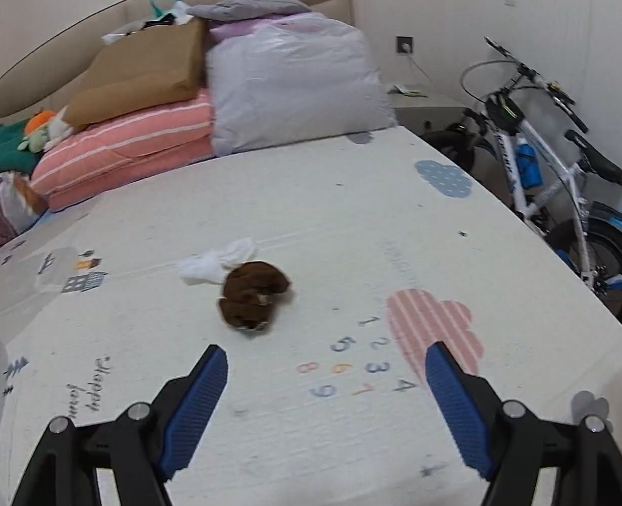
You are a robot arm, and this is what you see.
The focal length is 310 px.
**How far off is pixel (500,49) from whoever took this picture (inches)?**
Estimated at 32.9 in.

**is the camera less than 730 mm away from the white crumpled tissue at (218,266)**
Yes

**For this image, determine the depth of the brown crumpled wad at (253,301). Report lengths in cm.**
Estimated at 35.0 cm.

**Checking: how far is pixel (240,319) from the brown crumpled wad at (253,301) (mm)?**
It comes to 29 mm.

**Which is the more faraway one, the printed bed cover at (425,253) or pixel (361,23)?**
It's pixel (361,23).

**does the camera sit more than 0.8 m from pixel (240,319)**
No

